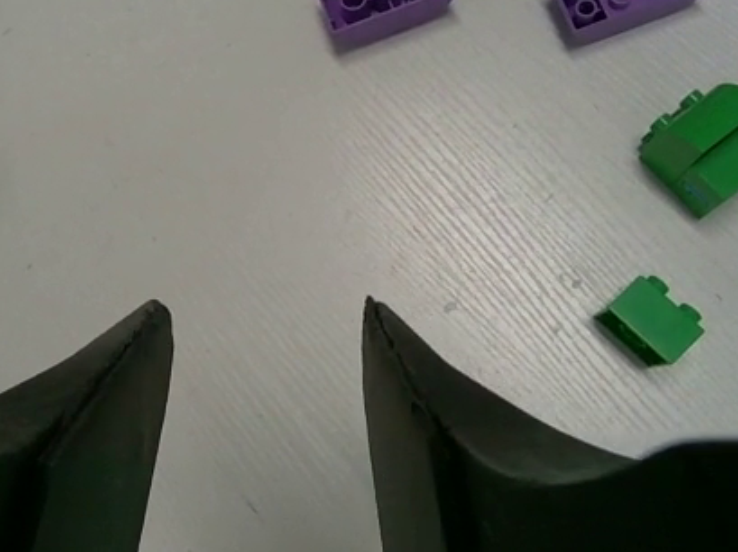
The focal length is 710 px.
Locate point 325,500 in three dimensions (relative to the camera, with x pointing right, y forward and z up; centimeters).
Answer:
(-2.0, 32.3, -10.1)

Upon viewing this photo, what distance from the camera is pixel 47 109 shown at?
375 mm

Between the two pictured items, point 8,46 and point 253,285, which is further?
point 8,46

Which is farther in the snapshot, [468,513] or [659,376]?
[659,376]

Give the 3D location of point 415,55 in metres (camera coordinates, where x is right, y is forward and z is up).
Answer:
(0.023, 0.354, 0.111)

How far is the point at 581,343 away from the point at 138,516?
0.242 m

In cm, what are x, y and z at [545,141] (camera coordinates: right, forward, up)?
(8.2, 33.9, 6.4)

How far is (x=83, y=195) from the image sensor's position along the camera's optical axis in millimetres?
363

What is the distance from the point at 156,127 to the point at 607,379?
253mm

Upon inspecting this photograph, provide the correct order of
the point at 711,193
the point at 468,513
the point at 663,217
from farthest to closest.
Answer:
the point at 663,217
the point at 711,193
the point at 468,513

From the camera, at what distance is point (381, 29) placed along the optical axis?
13.68 inches

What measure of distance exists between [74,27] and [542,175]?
0.269m

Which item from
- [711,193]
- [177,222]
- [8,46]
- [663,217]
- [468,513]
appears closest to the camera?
[468,513]

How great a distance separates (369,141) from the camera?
1.145 feet

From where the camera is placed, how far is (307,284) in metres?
0.341

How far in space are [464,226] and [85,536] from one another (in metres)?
0.266

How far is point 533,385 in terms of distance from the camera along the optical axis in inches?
12.66

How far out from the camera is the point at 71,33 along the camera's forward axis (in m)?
0.381

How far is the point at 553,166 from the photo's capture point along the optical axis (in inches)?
13.24

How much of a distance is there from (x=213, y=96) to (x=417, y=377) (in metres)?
0.296

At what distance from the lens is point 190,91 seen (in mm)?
366

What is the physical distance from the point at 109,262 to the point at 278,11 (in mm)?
160

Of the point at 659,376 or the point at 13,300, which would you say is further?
the point at 13,300
